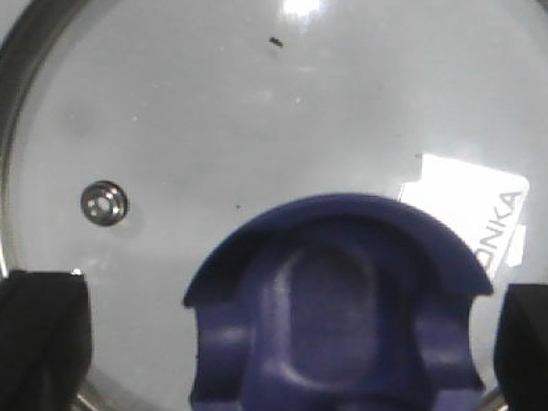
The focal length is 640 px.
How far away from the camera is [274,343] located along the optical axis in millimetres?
127

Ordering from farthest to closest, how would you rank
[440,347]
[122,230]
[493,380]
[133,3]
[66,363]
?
[493,380], [122,230], [133,3], [440,347], [66,363]

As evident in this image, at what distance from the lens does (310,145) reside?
169mm

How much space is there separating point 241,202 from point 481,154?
0.217 feet

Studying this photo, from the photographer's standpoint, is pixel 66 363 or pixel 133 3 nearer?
pixel 66 363

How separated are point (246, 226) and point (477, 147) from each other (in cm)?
8.6

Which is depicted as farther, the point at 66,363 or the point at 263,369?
the point at 263,369

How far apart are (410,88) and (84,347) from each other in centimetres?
10.4

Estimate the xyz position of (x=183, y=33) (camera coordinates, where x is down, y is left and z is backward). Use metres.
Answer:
(-0.042, 0.022, -0.157)

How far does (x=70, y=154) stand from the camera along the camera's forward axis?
0.167 meters

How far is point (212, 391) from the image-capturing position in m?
0.123

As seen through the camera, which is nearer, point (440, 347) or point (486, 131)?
point (440, 347)

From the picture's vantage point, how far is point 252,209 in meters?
0.174

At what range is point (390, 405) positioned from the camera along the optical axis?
0.428 feet

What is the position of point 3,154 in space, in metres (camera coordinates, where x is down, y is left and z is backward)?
(-0.013, 0.067, -0.163)

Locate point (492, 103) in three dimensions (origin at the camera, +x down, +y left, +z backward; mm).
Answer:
(-27, -57, -167)

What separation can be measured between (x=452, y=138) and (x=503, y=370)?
0.081 m

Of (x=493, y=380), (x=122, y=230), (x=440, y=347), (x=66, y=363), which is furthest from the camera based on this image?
(x=493, y=380)

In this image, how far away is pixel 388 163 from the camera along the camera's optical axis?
17.1 centimetres

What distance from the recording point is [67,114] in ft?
0.536

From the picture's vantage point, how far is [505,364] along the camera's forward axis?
10.2 centimetres

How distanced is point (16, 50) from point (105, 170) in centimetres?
3.6

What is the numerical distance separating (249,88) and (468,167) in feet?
0.207
